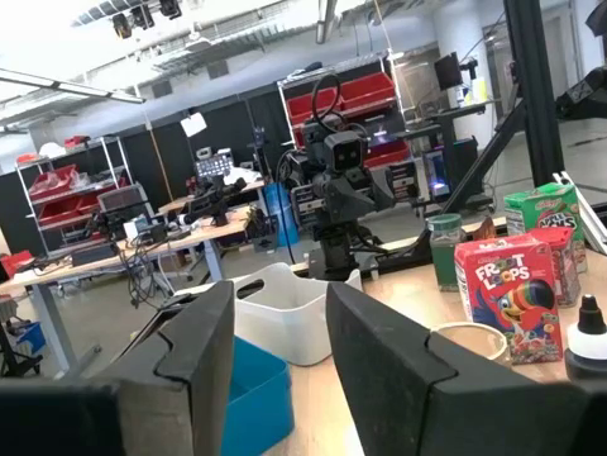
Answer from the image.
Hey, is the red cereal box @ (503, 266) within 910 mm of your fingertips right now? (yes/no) yes
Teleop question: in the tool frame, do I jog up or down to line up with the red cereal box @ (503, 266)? down
